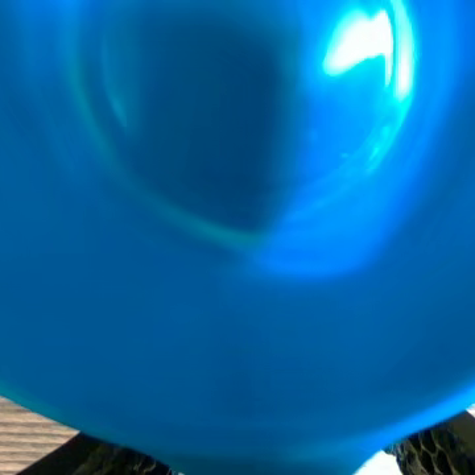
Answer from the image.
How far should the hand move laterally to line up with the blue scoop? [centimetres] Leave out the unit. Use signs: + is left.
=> +0.7
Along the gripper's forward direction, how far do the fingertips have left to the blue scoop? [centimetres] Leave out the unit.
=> 1.1
